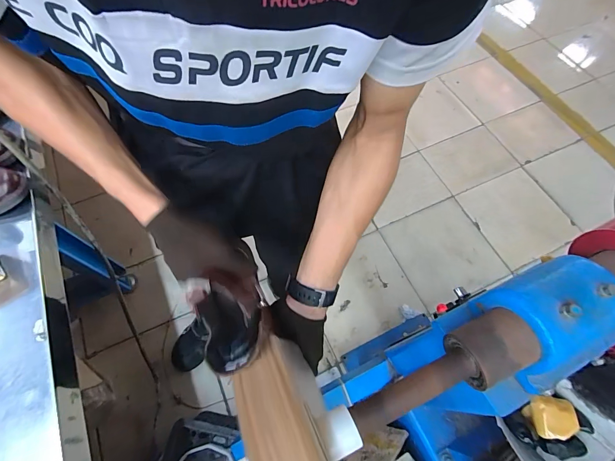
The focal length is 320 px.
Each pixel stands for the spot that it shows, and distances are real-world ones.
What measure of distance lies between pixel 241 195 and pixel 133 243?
3.582ft

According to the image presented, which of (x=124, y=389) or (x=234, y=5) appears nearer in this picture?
(x=234, y=5)

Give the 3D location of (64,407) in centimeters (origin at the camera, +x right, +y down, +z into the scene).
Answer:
(-32.7, 23.8, 43.2)

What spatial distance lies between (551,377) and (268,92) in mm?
482

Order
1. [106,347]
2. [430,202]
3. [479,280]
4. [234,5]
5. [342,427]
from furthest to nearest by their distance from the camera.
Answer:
[430,202]
[479,280]
[106,347]
[342,427]
[234,5]

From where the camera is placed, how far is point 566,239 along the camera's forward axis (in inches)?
51.32

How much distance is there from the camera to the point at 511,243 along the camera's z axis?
54.92 inches

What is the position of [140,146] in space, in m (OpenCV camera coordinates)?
(-0.216, -0.109, 0.413)

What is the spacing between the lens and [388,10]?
196 mm

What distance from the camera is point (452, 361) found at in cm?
38.8

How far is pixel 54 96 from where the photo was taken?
0.31 metres

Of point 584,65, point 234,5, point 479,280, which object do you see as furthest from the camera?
point 584,65

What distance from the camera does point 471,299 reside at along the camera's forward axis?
1.618 feet

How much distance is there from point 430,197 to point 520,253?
42.8 centimetres

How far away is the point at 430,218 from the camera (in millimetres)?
1405

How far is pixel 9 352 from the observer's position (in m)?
0.45

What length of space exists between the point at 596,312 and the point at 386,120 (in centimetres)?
33.1

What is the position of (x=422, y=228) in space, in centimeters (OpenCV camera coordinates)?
(49.7, -1.0, 138.6)

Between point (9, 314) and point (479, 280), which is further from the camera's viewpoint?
point (479, 280)

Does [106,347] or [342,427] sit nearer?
[342,427]

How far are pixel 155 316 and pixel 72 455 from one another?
84.5 centimetres

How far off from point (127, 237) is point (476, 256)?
1.43 metres

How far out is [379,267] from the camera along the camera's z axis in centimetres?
129.4
